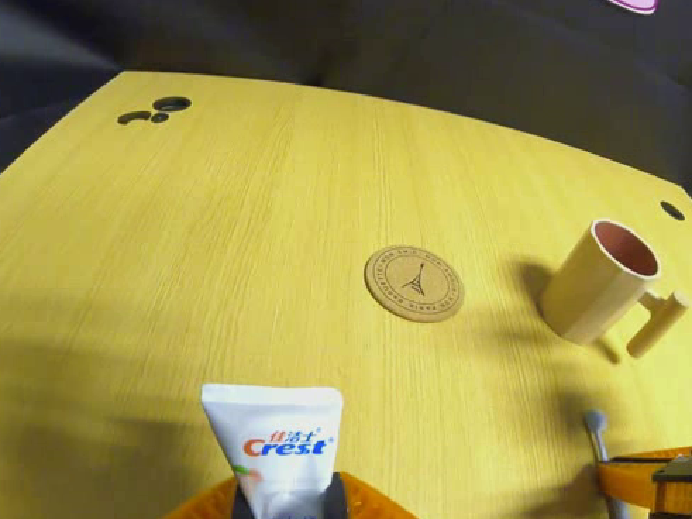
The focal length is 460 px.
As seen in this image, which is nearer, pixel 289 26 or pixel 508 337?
pixel 508 337

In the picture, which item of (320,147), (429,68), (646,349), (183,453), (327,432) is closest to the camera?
(327,432)

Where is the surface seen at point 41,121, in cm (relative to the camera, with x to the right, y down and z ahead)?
(-47.4, -26.2, 57.0)

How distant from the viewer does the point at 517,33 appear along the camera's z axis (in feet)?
1.773

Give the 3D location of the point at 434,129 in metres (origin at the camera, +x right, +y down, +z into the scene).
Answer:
(0.140, -0.228, 0.662)

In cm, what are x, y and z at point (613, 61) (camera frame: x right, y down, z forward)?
(42.2, -35.0, 54.7)

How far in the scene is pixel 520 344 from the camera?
0.364 m

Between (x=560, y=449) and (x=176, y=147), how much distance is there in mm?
512

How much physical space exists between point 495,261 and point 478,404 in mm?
188

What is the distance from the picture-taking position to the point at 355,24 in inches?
21.80

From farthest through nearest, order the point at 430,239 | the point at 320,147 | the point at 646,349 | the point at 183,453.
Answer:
the point at 320,147, the point at 430,239, the point at 646,349, the point at 183,453

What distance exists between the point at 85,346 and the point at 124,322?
3.6 centimetres

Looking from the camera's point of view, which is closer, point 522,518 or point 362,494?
point 362,494

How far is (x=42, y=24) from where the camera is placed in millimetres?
466

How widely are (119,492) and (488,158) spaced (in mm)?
626

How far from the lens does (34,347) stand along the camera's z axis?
0.255 meters

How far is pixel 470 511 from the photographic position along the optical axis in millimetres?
242

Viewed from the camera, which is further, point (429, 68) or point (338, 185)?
point (429, 68)

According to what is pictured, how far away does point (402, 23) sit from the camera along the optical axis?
54.8 cm

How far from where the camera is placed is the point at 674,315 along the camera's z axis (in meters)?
0.298

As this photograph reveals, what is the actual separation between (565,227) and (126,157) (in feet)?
1.766

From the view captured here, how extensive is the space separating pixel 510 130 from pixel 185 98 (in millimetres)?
526

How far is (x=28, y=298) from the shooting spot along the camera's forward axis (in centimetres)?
28.3
